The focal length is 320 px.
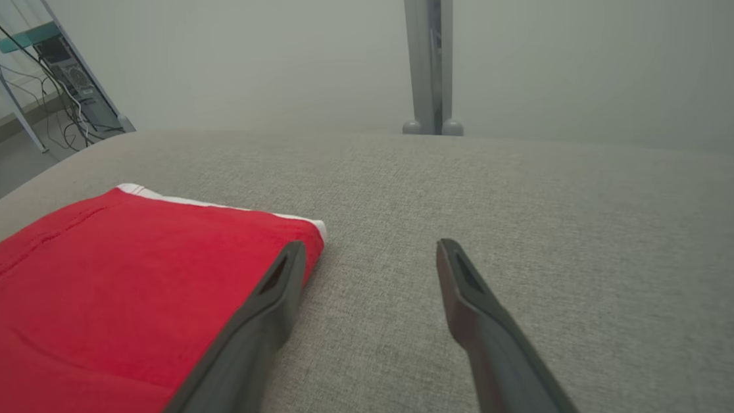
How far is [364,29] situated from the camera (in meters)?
0.570

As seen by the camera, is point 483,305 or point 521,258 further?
point 521,258

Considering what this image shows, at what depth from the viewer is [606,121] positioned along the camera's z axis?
20.17 inches

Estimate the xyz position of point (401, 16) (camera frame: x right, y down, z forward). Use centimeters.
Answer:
(5.5, -30.6, 53.5)

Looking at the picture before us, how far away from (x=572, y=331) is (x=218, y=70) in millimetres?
839

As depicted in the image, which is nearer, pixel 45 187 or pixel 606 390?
pixel 606 390

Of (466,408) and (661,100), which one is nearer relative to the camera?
(466,408)

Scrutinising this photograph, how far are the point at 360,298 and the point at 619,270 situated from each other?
14.6 cm

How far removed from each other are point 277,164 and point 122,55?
83.4 cm

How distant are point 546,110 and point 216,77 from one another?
2.316 feet

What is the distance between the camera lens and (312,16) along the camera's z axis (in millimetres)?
588

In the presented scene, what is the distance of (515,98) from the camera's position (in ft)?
1.806

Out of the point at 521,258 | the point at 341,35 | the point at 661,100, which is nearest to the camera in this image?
the point at 521,258

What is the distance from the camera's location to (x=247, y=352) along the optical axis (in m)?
0.066

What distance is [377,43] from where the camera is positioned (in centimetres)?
57.6

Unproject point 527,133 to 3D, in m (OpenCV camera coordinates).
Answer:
(0.284, -0.128, 0.579)

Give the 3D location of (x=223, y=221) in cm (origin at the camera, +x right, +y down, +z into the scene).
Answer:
(-8.8, 1.0, 19.9)

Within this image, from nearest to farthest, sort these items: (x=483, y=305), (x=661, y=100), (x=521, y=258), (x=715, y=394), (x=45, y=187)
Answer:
(x=483, y=305), (x=715, y=394), (x=521, y=258), (x=45, y=187), (x=661, y=100)

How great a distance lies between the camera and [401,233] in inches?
8.83

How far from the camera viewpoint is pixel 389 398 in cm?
14.4

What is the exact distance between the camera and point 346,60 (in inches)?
24.35

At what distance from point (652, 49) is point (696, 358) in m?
0.469

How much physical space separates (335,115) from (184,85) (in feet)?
1.425
